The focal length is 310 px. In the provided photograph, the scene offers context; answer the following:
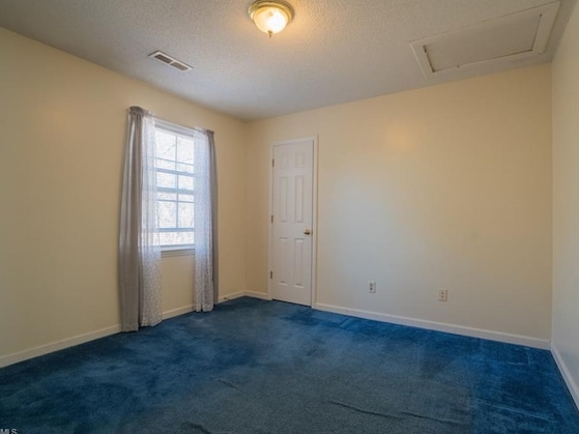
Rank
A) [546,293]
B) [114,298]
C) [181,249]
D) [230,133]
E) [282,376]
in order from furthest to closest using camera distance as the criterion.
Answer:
[230,133] > [181,249] > [114,298] > [546,293] > [282,376]

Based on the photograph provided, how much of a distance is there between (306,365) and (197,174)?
2593 millimetres

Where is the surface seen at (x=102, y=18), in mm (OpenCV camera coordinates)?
(-1328, -1415, 2275)

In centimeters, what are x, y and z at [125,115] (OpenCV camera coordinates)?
(-164, -102, 321)

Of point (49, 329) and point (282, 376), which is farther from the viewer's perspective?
point (49, 329)

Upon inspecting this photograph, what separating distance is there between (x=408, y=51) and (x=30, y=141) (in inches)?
124

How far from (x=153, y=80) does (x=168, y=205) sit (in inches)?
52.7

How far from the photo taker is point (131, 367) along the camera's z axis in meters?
2.40

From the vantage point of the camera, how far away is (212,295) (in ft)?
12.9

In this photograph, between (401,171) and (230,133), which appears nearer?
(401,171)

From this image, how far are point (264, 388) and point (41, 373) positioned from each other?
64.0 inches

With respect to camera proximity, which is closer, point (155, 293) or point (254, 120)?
point (155, 293)

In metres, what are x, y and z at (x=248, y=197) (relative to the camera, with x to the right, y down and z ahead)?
(-0.61, -0.29, 4.67)

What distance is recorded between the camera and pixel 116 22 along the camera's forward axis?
2.31 m

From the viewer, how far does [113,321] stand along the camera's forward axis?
10.2ft

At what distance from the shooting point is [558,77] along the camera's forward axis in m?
2.40

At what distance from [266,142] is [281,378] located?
3.19 m

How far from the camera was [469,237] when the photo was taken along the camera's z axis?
297cm

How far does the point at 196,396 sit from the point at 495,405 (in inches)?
73.2

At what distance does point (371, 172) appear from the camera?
3.56 meters

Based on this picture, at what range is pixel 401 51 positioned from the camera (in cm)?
256

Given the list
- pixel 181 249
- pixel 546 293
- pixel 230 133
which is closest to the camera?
pixel 546 293

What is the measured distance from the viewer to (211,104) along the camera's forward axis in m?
3.92
